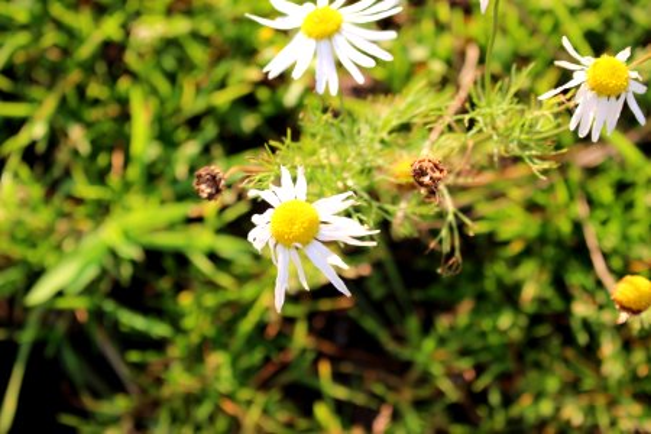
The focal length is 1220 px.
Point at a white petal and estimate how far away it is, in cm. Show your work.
Position in the image: (281, 277)
Endpoints: (279, 311), (284, 246)
Size in pixels = sqrt((284 - 279)^2 + (311 - 246)^2) = 65 px
True size: about 1.1 cm
Distance = focal length * true size / size in pixels = 1220 * 1.1 / 65 = 20.6 cm
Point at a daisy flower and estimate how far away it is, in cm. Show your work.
Position in the image: (304, 230)
Endpoints: (265, 190), (349, 295)
Size in pixels = sqrt((349 - 265)^2 + (295 - 190)^2) = 134 px
True size: about 2.3 cm
Distance = focal length * true size / size in pixels = 1220 * 2.3 / 134 = 20.9 cm
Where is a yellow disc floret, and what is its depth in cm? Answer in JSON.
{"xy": [294, 223], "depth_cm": 21.1}
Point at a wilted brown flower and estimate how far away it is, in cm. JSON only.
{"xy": [428, 174], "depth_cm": 20.7}
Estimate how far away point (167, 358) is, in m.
0.32
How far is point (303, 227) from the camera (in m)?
0.21
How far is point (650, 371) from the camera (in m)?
0.29
